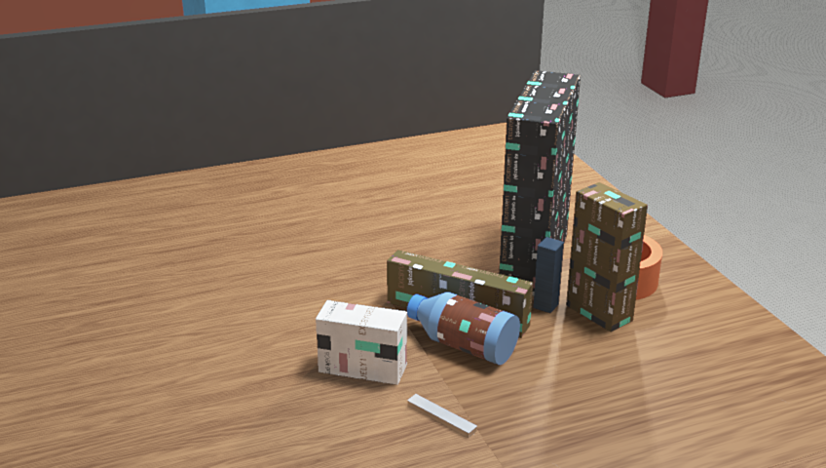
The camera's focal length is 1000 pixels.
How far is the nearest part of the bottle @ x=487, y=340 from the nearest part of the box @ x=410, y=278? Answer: About 0.4 inches
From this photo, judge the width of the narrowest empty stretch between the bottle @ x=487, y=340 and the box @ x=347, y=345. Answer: About 1.6 inches
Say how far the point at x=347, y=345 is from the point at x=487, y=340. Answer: About 6.3 inches
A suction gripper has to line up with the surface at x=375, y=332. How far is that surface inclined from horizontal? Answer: About 89 degrees
